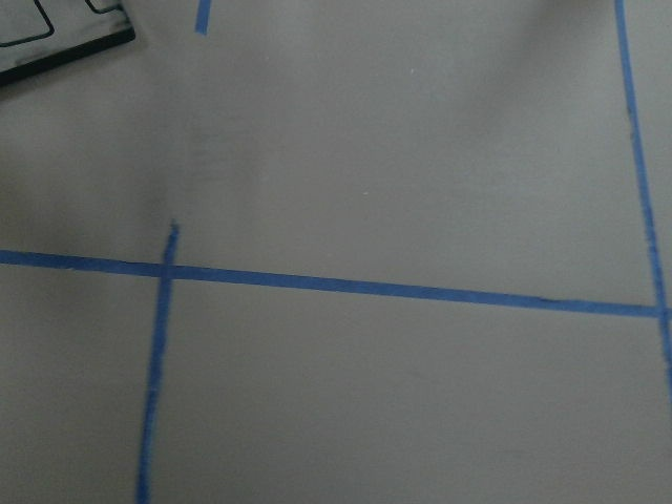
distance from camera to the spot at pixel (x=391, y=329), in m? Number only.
0.375

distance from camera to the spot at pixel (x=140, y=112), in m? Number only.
0.390

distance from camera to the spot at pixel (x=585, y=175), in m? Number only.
0.441

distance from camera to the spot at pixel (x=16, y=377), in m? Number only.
0.327

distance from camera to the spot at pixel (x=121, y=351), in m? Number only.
0.341

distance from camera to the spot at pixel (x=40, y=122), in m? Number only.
0.375

